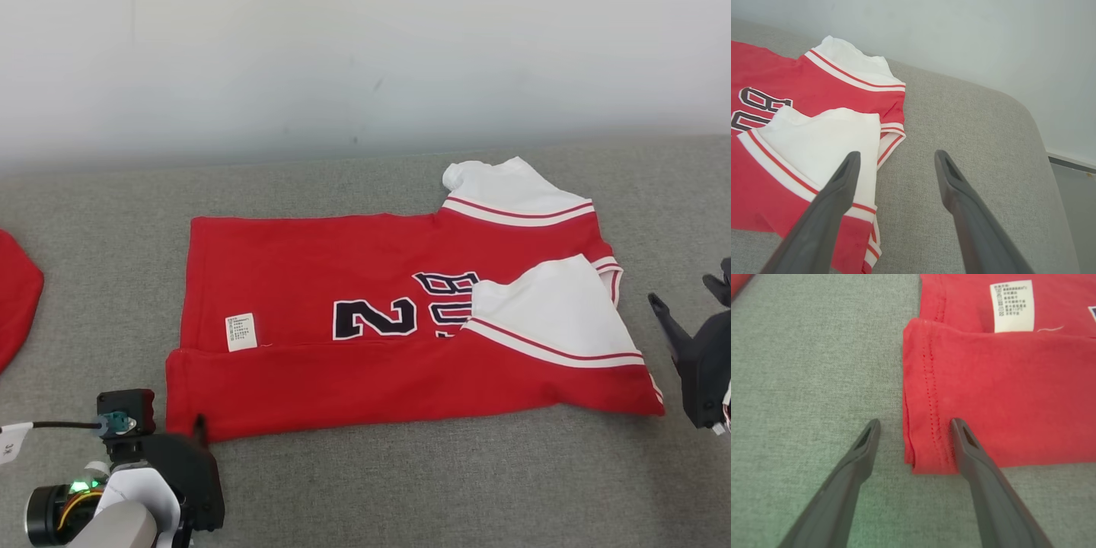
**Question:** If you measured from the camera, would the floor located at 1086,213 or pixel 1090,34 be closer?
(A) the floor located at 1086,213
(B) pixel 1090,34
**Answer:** B

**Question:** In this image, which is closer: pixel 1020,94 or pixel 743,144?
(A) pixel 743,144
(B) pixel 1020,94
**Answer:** A

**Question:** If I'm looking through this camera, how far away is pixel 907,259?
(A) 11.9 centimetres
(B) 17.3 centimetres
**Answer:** B

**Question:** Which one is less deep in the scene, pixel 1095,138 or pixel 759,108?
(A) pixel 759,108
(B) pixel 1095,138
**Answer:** A

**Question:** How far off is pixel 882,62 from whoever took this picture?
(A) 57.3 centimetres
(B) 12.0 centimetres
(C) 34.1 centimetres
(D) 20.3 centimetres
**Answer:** C

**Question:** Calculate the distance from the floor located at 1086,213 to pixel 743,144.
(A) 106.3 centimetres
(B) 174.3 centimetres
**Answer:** A

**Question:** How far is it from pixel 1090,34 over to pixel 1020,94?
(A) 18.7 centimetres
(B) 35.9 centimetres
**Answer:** A

